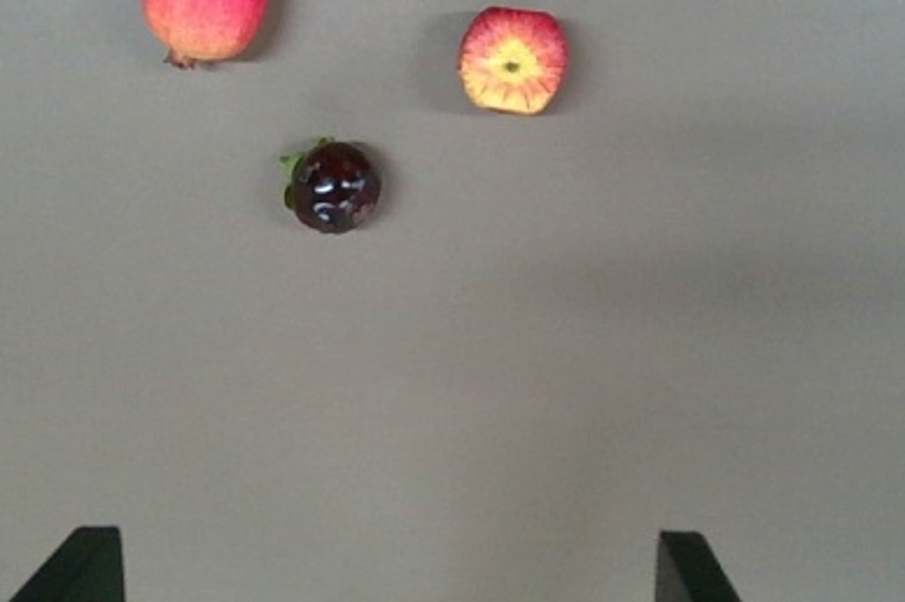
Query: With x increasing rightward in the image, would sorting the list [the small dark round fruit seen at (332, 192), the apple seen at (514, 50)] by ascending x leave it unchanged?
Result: yes
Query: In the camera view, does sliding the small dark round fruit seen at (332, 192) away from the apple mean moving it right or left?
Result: left
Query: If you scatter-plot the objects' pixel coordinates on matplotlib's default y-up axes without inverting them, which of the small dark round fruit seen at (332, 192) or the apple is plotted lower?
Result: the apple
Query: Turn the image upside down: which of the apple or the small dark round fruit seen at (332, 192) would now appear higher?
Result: the small dark round fruit
